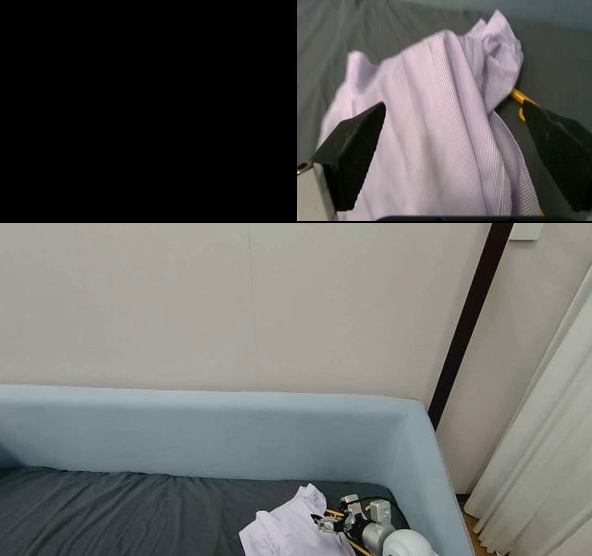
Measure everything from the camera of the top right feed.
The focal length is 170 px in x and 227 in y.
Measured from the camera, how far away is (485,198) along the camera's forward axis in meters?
0.162

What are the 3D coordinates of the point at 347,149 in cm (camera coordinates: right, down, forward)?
(-4.5, 1.4, 7.6)

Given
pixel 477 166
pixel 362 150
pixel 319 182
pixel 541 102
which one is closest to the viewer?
pixel 319 182

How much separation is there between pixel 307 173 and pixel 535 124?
120mm

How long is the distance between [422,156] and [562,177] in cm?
12.6

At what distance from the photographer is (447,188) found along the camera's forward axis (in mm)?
167

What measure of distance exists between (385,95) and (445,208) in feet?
0.412

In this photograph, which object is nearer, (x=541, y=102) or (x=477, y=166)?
(x=477, y=166)

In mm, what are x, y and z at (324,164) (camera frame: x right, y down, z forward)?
(-51, 17, 69)

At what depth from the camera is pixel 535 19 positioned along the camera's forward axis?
375 mm

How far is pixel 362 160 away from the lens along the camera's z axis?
0.292 feet

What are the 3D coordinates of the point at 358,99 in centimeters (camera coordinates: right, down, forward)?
(-11.1, -1.1, 21.3)

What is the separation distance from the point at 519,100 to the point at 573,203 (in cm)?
17.5

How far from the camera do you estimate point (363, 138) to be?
0.091 meters

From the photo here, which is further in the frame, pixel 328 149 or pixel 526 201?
pixel 526 201

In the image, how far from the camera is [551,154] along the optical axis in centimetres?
9.4

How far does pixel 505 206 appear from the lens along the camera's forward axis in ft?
0.529

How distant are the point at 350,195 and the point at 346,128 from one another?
0.026 metres

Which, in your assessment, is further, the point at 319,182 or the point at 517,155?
the point at 517,155

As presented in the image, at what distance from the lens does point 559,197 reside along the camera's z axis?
0.197m

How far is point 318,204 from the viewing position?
56 mm

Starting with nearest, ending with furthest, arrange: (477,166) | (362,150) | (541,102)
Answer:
(362,150) → (477,166) → (541,102)

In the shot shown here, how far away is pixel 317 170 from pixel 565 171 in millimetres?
114
